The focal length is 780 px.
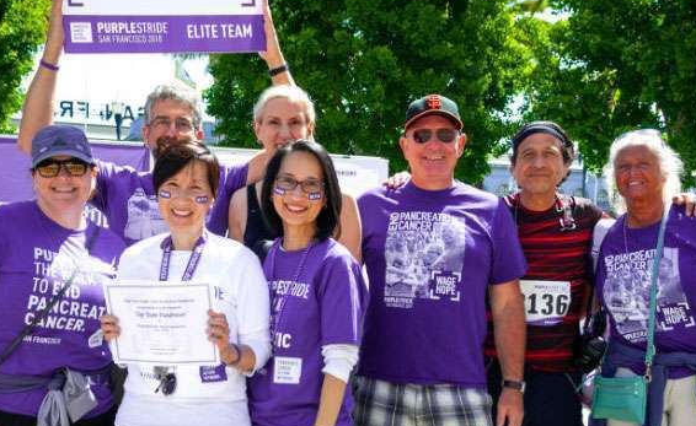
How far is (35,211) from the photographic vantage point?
115 inches

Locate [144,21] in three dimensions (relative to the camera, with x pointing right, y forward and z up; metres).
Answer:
(-1.00, 3.79, 0.94)

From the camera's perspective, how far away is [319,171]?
2.75 meters

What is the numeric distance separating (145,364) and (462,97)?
14562 mm

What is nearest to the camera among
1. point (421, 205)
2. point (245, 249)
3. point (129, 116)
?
point (245, 249)

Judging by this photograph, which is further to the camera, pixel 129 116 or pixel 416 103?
pixel 129 116

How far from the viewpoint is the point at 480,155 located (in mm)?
17569

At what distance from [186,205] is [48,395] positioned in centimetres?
85

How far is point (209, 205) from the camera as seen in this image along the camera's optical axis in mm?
2744

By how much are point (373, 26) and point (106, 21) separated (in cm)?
1259

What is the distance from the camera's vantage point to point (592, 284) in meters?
3.75

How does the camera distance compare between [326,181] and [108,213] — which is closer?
[326,181]

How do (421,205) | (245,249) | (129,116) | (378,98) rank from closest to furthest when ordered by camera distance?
(245,249) → (421,205) → (378,98) → (129,116)

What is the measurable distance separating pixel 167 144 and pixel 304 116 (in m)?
0.62

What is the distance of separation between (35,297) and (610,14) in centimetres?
1350

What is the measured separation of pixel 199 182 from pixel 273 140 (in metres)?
0.59

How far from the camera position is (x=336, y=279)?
265 centimetres

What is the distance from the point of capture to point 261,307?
8.52ft

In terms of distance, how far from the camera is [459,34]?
1613 cm

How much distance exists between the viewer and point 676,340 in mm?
3397

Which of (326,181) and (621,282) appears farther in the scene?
(621,282)

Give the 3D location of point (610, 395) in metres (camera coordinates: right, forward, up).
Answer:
(1.15, 3.43, -0.80)

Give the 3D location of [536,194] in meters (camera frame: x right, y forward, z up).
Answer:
(0.89, 3.69, 0.09)
